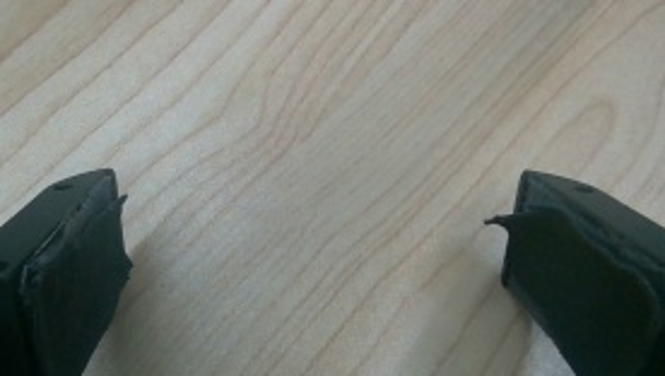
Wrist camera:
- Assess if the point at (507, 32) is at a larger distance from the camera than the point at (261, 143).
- Yes.
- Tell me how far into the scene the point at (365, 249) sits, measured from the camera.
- 10.6 cm.
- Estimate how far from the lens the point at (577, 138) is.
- 12.4 cm.
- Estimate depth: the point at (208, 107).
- 11.8 cm.
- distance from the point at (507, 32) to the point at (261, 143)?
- 6.9 cm.
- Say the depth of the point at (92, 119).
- 11.3 cm.
